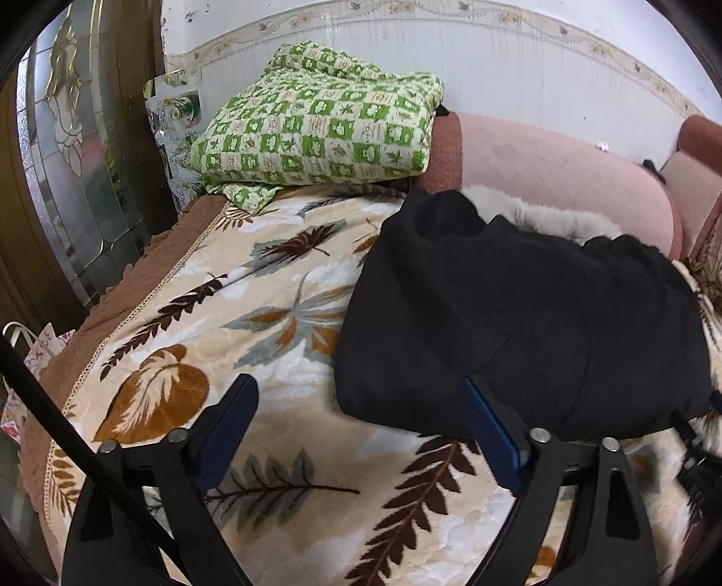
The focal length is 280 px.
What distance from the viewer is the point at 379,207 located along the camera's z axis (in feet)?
1.618

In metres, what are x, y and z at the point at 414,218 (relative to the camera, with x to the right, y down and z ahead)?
(0.047, -0.071, 0.229)

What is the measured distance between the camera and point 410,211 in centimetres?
24.2

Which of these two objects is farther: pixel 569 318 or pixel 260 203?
pixel 260 203

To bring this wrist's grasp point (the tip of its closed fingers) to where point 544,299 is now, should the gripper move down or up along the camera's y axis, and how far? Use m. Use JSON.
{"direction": "up", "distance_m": 0.036}

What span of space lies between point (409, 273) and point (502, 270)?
67 mm

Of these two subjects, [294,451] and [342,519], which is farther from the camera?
[294,451]

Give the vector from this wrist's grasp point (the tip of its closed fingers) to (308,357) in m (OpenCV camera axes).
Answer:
(-0.049, 0.020, 0.134)

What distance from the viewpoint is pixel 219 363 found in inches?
9.85

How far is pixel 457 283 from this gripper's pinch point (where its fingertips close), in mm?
92

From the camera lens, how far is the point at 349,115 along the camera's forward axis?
383mm

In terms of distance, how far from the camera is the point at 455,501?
0.523 ft

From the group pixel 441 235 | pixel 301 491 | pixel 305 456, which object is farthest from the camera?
pixel 441 235

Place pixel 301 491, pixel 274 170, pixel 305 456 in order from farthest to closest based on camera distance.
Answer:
pixel 274 170 → pixel 305 456 → pixel 301 491

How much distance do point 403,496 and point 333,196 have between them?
514 millimetres

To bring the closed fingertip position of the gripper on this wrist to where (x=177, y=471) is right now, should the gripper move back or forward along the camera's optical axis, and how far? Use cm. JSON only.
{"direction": "back", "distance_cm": 8.1}

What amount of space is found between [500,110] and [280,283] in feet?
2.406

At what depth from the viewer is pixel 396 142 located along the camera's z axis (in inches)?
15.03

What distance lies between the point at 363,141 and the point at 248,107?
0.296 meters

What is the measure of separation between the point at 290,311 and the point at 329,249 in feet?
0.435

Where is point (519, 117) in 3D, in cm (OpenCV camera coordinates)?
(44.8, -51.3, 55.4)

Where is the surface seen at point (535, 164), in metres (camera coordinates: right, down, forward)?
(0.351, -0.273, 0.421)

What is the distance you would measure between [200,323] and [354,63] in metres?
0.705

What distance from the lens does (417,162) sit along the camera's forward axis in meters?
0.398

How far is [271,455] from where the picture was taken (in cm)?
18.5

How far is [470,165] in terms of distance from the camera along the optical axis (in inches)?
18.02

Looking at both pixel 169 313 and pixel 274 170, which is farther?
pixel 274 170
